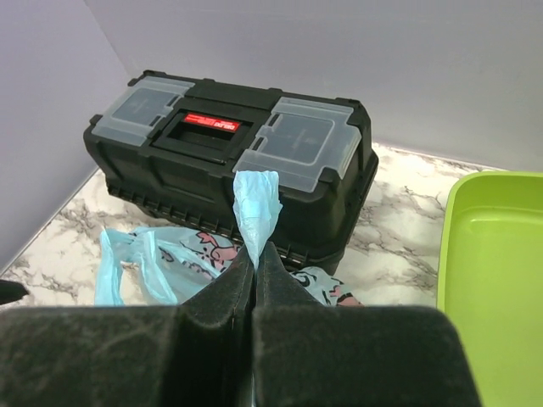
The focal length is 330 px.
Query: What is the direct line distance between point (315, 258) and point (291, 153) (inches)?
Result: My estimate is 5.2 in.
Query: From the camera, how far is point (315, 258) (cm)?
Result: I'd say 41.4 cm.
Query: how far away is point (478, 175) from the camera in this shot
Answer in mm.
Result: Estimated at 478 mm.
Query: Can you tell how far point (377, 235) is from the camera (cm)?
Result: It's about 53.9 cm away.
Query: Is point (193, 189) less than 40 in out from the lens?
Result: Yes.
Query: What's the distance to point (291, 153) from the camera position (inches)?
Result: Approximately 15.4 in.
